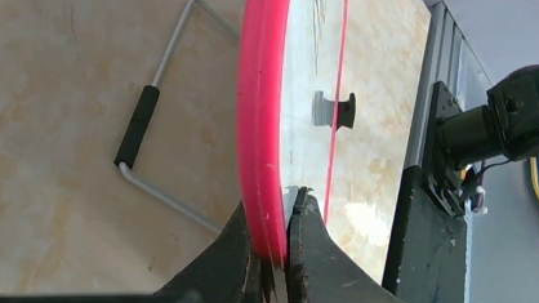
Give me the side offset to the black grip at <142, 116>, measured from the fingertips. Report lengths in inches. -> 3 in left
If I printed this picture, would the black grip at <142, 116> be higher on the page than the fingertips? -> yes
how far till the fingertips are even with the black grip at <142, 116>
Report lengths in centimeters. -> 11 cm
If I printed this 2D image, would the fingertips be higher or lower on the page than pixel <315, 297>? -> higher
